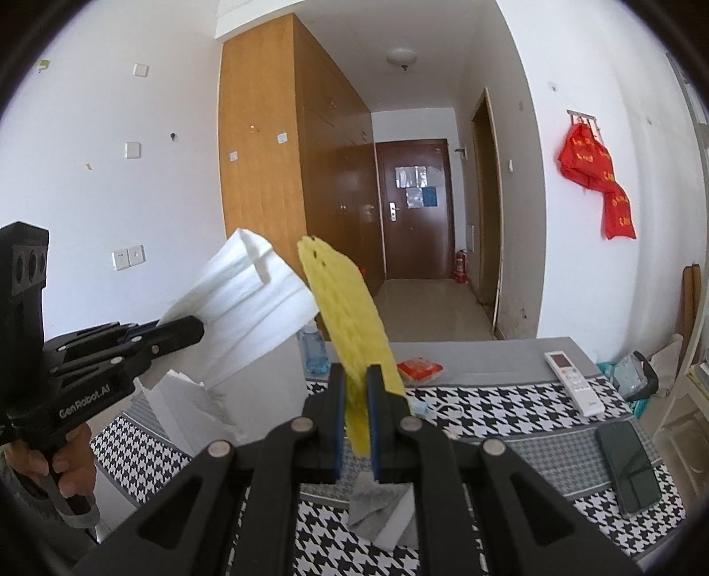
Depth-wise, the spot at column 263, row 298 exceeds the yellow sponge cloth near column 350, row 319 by 0.05m.
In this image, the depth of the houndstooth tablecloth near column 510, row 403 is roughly 0.35m.
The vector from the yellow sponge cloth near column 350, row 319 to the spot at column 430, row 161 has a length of 3.88m.
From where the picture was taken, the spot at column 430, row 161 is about 3.32m away.
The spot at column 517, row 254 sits 1.50m from the camera.
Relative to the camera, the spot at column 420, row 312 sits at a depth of 2.73m.
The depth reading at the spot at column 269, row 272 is 0.18m.
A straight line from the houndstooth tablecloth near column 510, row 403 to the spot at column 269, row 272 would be 0.39m long.
